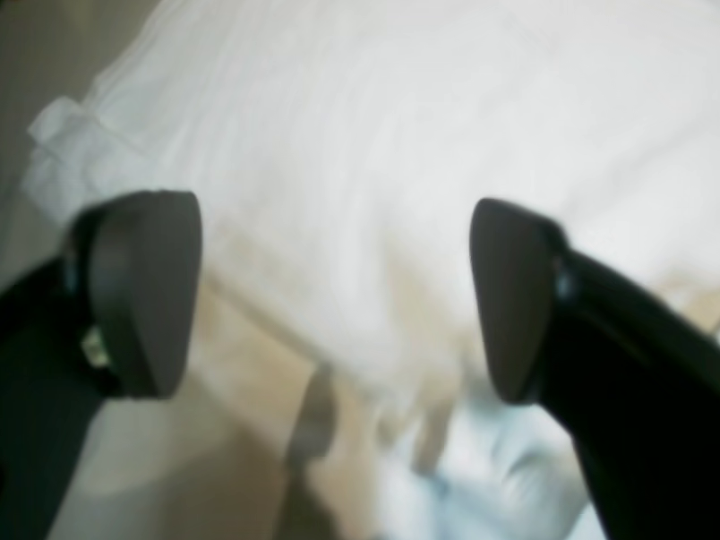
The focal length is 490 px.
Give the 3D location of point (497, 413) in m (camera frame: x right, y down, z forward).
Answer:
(0.064, 0.067, 0.235)

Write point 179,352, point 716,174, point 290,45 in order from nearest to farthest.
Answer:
point 179,352 < point 716,174 < point 290,45

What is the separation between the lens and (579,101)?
0.271m

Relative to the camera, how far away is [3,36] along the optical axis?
0.536 metres

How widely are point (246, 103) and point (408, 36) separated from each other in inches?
4.96

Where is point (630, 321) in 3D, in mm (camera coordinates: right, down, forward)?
(35, 7, 66)

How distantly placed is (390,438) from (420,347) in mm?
48

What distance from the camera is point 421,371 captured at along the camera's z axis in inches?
10.00

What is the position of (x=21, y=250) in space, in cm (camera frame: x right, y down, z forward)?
(-29.2, -1.7, 40.4)

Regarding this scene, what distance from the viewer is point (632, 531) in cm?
6.7

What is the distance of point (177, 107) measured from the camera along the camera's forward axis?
1.275 feet

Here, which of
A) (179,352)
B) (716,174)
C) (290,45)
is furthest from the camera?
(290,45)

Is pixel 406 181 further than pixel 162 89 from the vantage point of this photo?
No

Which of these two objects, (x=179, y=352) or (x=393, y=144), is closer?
(x=179, y=352)

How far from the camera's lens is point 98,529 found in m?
0.294

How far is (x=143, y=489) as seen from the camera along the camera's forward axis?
0.291 metres

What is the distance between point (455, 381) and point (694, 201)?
0.138 m

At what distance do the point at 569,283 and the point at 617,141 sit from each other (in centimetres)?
21.9

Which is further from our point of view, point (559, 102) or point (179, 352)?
point (559, 102)

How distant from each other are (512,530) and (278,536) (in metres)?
0.117

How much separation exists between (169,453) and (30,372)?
0.258 meters

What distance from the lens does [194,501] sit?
277 millimetres

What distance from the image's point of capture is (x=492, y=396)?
0.783ft
